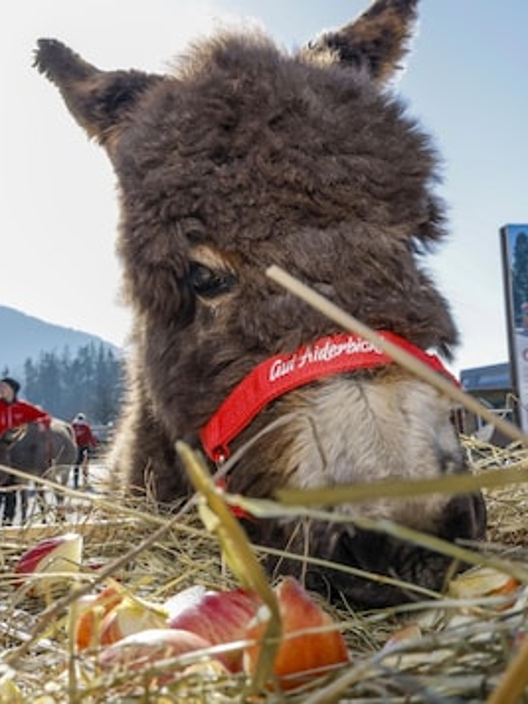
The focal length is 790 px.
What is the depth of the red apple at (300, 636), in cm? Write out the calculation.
Edges: (274, 588), (348, 662)
Physical span ≈ 3.8 cm
Apparent span = sqrt((348 - 274)^2 + (662 - 588)^2) = 105 px
Distance from the camera = focal length * physical span / apparent span = 790 * 3.8 / 105 = 28.6 cm
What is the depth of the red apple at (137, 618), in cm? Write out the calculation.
Edges: (99, 637), (166, 614)
Physical span ≈ 3.2 cm
Apparent span = sqrt((166 - 99)^2 + (637 - 614)^2) = 71 px
Distance from the camera = focal length * physical span / apparent span = 790 * 3.2 / 71 = 35.6 cm
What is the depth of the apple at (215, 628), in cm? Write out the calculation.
Edges: (170, 618), (241, 669)
Physical span ≈ 3.7 cm
Apparent span = sqrt((241 - 170)^2 + (669 - 618)^2) = 87 px
Distance from the camera = focal length * physical span / apparent span = 790 * 3.7 / 87 = 33.6 cm
